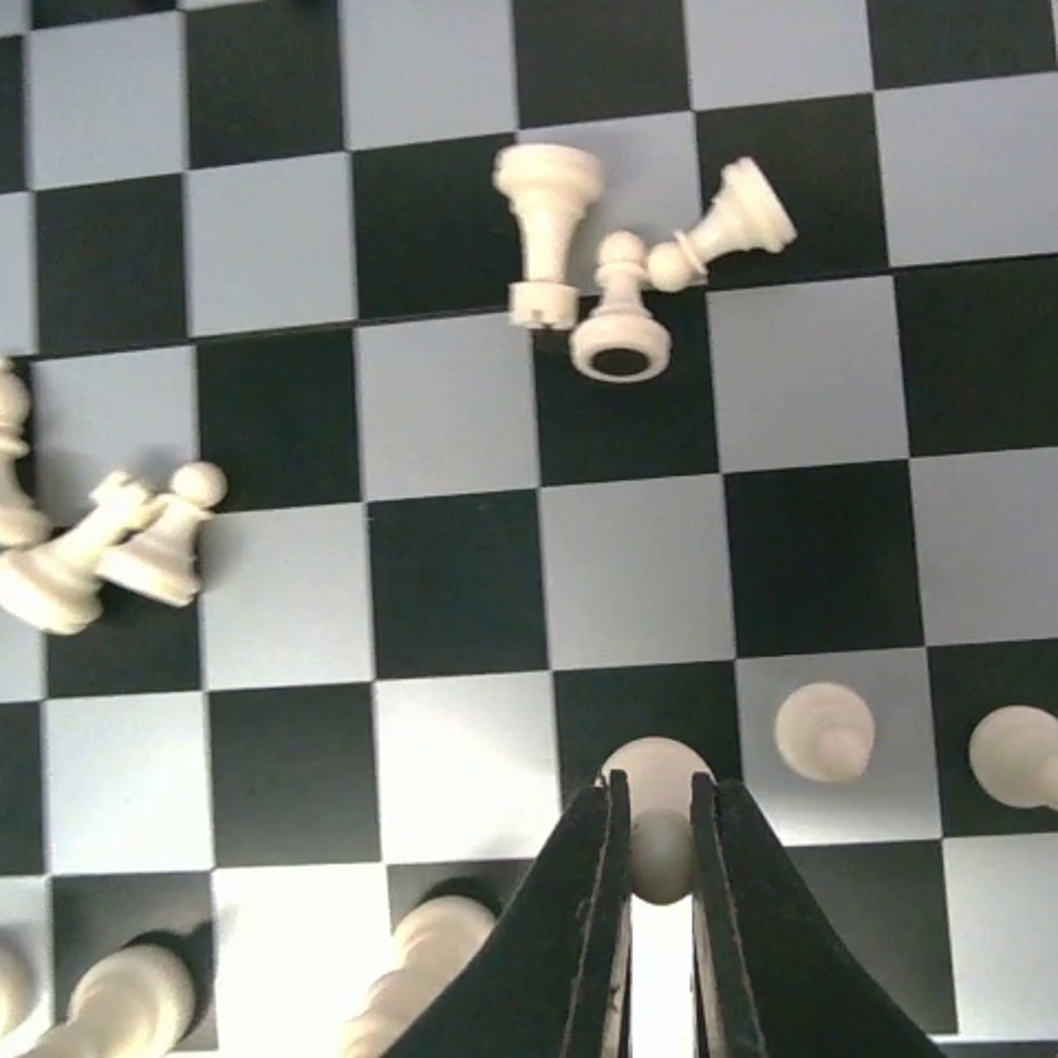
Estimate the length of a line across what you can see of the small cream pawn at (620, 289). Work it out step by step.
Physical span ≈ 2.5 cm
Edges: (620, 232), (620, 382)
Span in the image = 382 − 232 = 150 px
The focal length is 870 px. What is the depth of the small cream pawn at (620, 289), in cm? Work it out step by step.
Distance = focal length × physical span ÷ span in the image = 870 × 2.5 ÷ 150 = 14.5 cm
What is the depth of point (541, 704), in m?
0.148
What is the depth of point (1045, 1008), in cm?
13.8
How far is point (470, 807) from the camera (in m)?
0.148
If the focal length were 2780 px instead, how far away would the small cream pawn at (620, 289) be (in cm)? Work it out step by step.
Distance = focal length × physical span ÷ span in the image = 2780 × 2.5 ÷ 150 = 46.3 cm
